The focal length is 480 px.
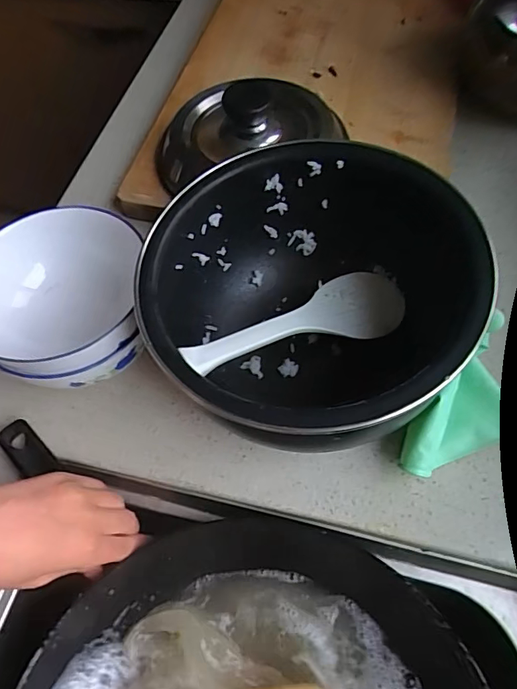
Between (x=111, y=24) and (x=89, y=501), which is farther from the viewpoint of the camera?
(x=111, y=24)

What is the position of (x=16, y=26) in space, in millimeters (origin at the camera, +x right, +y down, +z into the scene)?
(-492, -646, 970)

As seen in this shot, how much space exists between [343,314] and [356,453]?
11.4 cm

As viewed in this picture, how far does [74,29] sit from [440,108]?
2.387 ft

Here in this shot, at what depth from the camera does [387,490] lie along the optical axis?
36.7cm

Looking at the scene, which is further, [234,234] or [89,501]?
[234,234]

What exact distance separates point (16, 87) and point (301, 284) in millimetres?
1120

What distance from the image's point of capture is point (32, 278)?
0.380m

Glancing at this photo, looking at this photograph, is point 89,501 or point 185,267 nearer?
point 89,501

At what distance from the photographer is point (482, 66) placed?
0.563 metres

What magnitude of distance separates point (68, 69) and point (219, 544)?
106.3cm

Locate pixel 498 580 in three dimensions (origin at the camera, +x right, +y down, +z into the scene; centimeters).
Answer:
(18.0, 17.7, 35.8)

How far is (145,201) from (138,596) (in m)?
0.366

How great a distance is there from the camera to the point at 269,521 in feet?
1.240

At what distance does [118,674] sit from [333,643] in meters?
0.164

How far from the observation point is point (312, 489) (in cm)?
36.8

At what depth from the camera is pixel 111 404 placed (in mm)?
407

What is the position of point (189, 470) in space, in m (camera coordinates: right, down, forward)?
(-0.054, 0.100, 0.379)

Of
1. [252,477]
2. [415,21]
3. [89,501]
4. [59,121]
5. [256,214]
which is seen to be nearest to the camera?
[89,501]

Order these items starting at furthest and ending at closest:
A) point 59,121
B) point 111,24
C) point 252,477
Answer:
point 59,121 → point 111,24 → point 252,477

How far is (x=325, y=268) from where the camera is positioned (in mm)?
447

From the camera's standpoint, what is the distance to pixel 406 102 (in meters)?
0.549

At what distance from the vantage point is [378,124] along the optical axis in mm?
533
